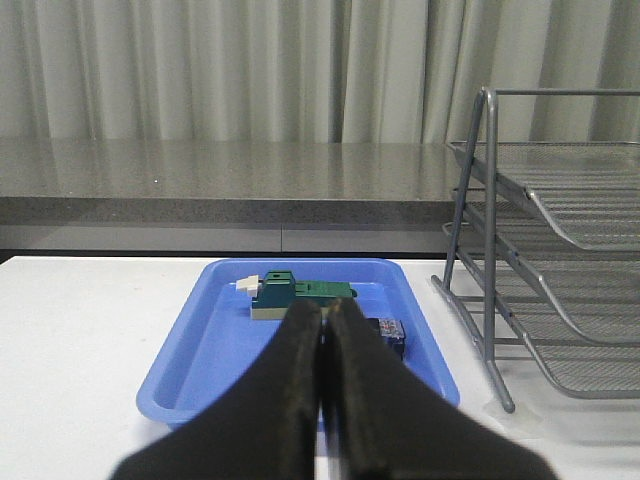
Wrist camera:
1. Report the depth value at point column 513, row 246. Reply in plain English.
The camera is 438 mm from point column 513, row 246.
2. Less than 530 mm from the camera: is that where point column 109, row 100 is?
no
3. What's the extra depth of point column 113, row 56 beyond point column 109, row 321? Reply in plain English.
Just about 701 mm.
4. How far apart are point column 107, row 275 and point column 513, row 246 in real space, point to point? Reply in plain English.
Roughly 539 mm.
5. Find the depth of point column 107, row 275. Reply in plain English.
About 694 mm.
